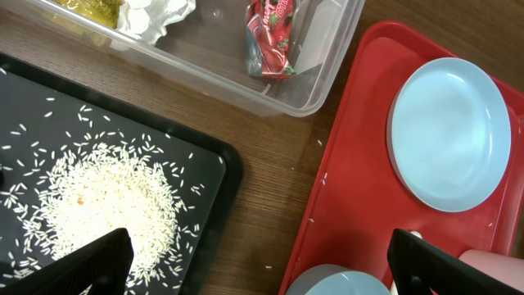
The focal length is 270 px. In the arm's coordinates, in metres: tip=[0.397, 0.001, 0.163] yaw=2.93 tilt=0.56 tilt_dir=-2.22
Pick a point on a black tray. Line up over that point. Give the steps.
Black tray: pixel (29, 84)
Going straight down, the gripper lands at: (216, 189)
Error right in the image: about -0.156 m
Error up in the image: about 0.090 m
Image right, in the arm's axes = (cos(yaw), sin(yaw)) = (cos(2.93), sin(2.93)) = (-0.978, 0.210)
Image up, in the arm's axes = (-sin(yaw), cos(yaw)) = (-0.210, -0.978)
Move = error right * image right + error up * image up = -0.156 * (-0.978, 0.210) + 0.090 * (-0.210, -0.978) = (0.134, -0.121) m
New position = tip + move = (0.397, 0.001) + (0.134, -0.121) = (0.531, -0.120) m
Length of the move = sqrt(0.134^2 + (-0.121)^2) = 0.181 m
Lined up already (within 0.02 m)? 0.181 >= 0.02, so no
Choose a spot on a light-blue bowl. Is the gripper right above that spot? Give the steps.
Light-blue bowl: pixel (448, 122)
Going straight down, the gripper lands at: (216, 189)
Error right in the image: about 0.292 m
Error up in the image: about 0.079 m
Image right, in the arm's axes = (cos(yaw), sin(yaw)) = (cos(2.93), sin(2.93)) = (-0.978, 0.210)
Image up, in the arm's axes = (-sin(yaw), cos(yaw)) = (-0.210, -0.978)
Move = error right * image right + error up * image up = 0.292 * (-0.978, 0.210) + 0.079 * (-0.210, -0.978) = (-0.302, -0.016) m
New position = tip + move = (0.397, 0.001) + (-0.302, -0.016) = (0.095, -0.015) m
Length of the move = sqrt((-0.302)^2 + (-0.016)^2) = 0.302 m
Lined up (within 0.02 m)? 0.302 >= 0.02, so no
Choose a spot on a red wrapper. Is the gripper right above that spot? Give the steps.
Red wrapper: pixel (270, 12)
Going straight down, the gripper lands at: (216, 189)
Error right in the image: about 0.045 m
Error up in the image: about 0.167 m
Image right, in the arm's axes = (cos(yaw), sin(yaw)) = (cos(2.93), sin(2.93)) = (-0.978, 0.210)
Image up, in the arm's axes = (-sin(yaw), cos(yaw)) = (-0.210, -0.978)
Move = error right * image right + error up * image up = 0.045 * (-0.978, 0.210) + 0.167 * (-0.210, -0.978) = (-0.079, -0.154) m
New position = tip + move = (0.397, 0.001) + (-0.079, -0.154) = (0.318, -0.153) m
Length of the move = sqrt((-0.079)^2 + (-0.154)^2) = 0.173 m
Lined up (within 0.02 m)? 0.173 >= 0.02, so no
